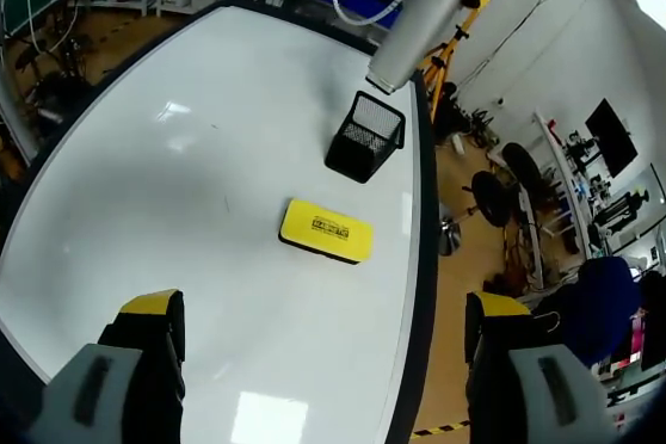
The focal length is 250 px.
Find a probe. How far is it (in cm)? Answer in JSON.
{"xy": [405, 43], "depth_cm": 22.5}
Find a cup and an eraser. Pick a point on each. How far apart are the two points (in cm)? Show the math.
Cup: at (367, 137), depth ≈ 30.5 cm
Eraser: at (327, 230), depth ≈ 29.1 cm
Offset in the image plane ≈ 12.2 cm
Depth offset = 30.5 − 29.1 = 1.4 cm
Straight-line distance = √(offset in the image plane² + depth offset²) = √(12.2² + 1.4²) = 12.3 cm
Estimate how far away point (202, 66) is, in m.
0.391
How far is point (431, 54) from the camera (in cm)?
176.6
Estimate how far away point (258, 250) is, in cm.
27.7
